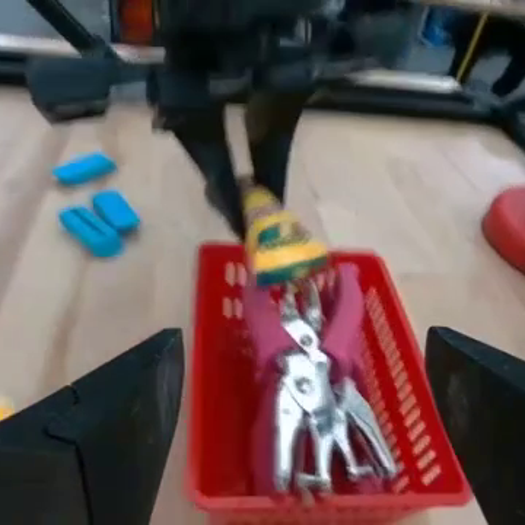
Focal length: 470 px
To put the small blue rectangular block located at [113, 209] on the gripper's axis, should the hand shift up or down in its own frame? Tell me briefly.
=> Move the gripper down.
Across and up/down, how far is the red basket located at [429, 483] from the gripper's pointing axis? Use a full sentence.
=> Move the gripper 0.060 m to the right and 0.096 m down.
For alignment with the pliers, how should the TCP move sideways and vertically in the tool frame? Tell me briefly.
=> 0.012 m to the right and 0.065 m down.
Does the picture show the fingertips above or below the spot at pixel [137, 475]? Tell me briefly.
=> The fingertips appear above the spot at pixel [137, 475] in the picture.
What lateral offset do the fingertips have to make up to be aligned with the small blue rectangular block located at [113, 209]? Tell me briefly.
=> My estimate is 0.125 m to the left.
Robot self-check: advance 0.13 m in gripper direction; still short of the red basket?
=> No.
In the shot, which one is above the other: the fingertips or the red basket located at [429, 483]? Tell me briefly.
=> The fingertips appear above the red basket located at [429, 483] in the shot.
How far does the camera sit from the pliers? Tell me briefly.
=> Somewhere near 0.193 m.
